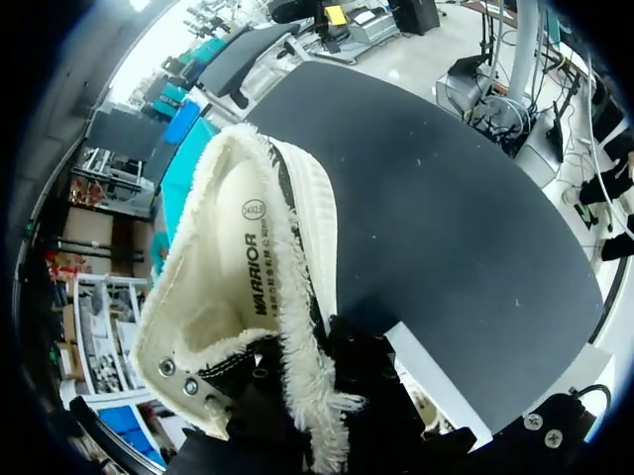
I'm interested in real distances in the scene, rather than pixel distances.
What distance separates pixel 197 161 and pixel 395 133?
26.32 inches

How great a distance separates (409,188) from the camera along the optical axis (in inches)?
14.09

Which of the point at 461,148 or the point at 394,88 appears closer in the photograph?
the point at 461,148

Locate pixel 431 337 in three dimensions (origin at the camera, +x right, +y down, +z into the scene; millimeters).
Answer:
(189, 164, 304)

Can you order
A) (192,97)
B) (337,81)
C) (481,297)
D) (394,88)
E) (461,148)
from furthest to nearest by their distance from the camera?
1. (192,97)
2. (337,81)
3. (394,88)
4. (461,148)
5. (481,297)

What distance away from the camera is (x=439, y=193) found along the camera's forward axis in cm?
33.0

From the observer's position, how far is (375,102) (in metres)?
0.410

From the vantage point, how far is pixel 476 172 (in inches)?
11.70

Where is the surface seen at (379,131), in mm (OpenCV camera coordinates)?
(124, -245, 397)

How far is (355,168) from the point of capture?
0.414 m

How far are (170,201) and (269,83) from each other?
3.252 ft

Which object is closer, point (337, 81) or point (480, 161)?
point (480, 161)

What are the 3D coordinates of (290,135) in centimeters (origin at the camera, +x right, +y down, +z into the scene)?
(-8.8, -29.8, 51.5)

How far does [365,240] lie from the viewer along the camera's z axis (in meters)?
0.387

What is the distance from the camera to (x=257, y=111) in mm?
618

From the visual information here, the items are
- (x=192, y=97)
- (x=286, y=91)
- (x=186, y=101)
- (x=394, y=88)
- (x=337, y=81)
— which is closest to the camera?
(x=394, y=88)

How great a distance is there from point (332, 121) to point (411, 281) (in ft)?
1.348

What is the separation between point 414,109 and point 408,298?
0.400 meters

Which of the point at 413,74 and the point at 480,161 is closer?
the point at 480,161

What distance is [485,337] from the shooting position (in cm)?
25.5

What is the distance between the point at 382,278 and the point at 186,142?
73.7 centimetres

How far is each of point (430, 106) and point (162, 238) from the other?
210.9 cm

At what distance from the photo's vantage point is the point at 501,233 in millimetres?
268
